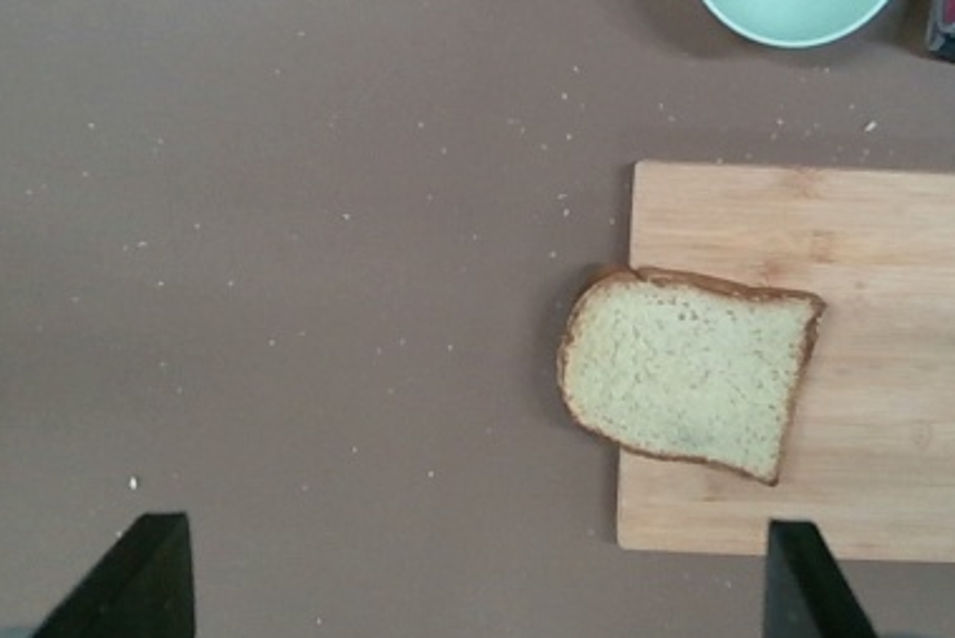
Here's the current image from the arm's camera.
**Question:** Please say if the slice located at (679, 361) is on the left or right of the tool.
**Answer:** Right, no doubt.

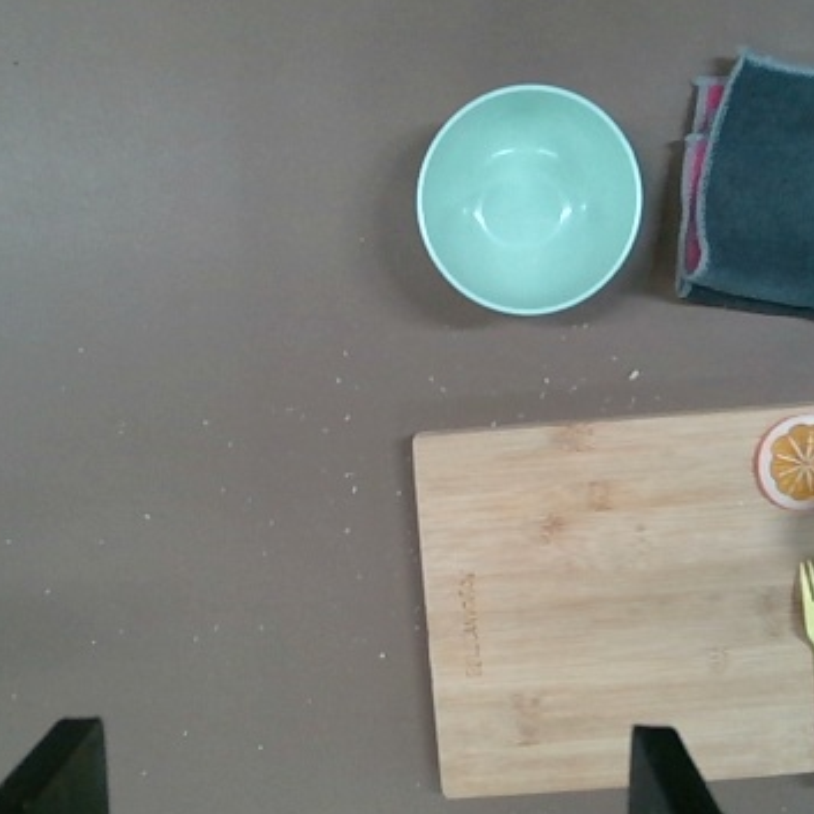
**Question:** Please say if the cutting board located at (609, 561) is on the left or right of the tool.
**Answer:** Right, no doubt.

